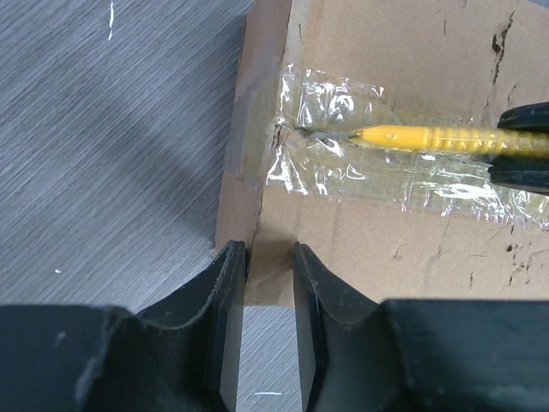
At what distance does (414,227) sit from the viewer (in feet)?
0.551

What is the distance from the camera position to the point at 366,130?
0.398 feet

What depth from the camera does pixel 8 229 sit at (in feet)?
0.671

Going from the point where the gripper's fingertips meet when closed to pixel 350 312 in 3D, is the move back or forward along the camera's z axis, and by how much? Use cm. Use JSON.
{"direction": "back", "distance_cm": 7.5}

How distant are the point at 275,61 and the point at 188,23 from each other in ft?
0.366

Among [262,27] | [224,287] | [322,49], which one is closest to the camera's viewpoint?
[224,287]

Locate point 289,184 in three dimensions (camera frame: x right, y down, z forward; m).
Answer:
(0.006, -0.010, 0.144)

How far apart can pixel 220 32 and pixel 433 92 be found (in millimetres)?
142

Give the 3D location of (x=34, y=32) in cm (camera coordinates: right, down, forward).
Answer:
(-13.8, -10.1, 19.2)

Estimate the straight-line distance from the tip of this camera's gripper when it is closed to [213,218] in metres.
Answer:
0.101

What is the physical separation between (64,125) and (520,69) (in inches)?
10.11

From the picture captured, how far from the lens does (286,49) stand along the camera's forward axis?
13.3cm

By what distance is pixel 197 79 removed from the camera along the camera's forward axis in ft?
0.728

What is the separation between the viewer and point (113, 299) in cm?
23.0

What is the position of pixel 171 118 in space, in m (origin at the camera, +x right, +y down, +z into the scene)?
(-0.068, -0.059, 0.221)

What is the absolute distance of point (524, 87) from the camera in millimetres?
173

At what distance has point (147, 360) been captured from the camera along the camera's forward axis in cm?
3.3

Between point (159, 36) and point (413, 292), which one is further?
point (159, 36)

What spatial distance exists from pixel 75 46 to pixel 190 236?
13.7 centimetres

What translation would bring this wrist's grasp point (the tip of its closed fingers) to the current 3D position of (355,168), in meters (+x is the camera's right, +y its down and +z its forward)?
(0.040, -0.036, 0.003)

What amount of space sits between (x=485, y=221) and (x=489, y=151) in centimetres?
8.6

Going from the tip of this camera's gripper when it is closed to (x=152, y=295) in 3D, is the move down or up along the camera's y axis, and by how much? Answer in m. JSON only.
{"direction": "down", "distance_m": 0.044}

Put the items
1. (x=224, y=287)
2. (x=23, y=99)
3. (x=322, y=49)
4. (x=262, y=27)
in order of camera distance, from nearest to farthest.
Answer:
(x=224, y=287), (x=322, y=49), (x=262, y=27), (x=23, y=99)

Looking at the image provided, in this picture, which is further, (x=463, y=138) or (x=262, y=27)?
(x=262, y=27)

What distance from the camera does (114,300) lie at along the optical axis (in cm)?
23.0

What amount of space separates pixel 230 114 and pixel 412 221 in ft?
0.452
